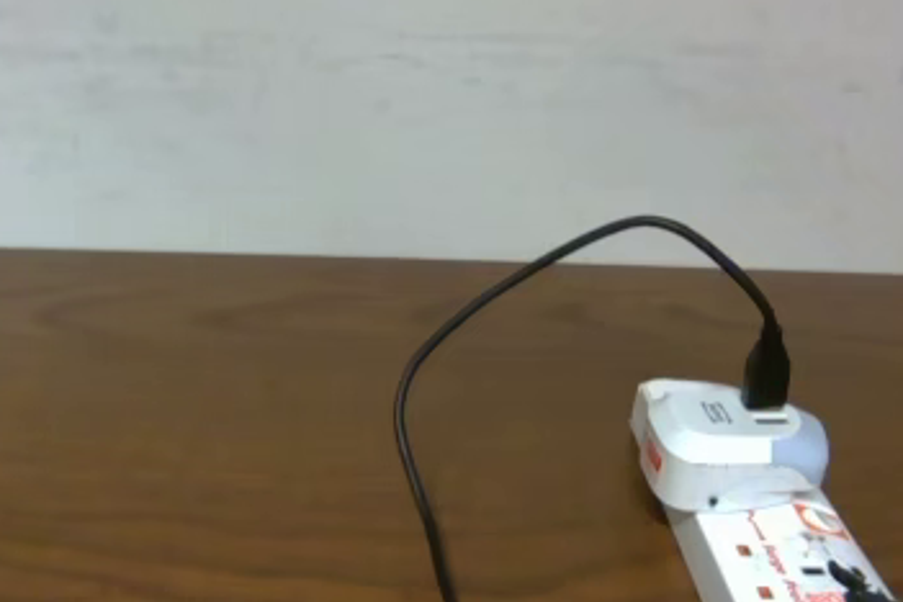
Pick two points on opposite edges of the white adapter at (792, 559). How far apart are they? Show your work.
Real span ≈ 6.1 cm
Opposite edges: (700, 599), (849, 535)
Span in pixels = sqrt((849 - 700)^2 + (599 - 535)^2) = 162 px
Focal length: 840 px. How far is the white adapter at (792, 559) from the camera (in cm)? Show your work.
Distance = focal length * real span / span in pixels = 840 * 6.1 / 162 = 31.6 cm
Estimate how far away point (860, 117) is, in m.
0.543
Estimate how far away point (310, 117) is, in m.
0.552
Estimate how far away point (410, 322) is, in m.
0.520
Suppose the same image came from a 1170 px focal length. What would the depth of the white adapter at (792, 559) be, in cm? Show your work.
Distance = focal length * real span / span in pixels = 1170 * 6.1 / 162 = 44.1 cm
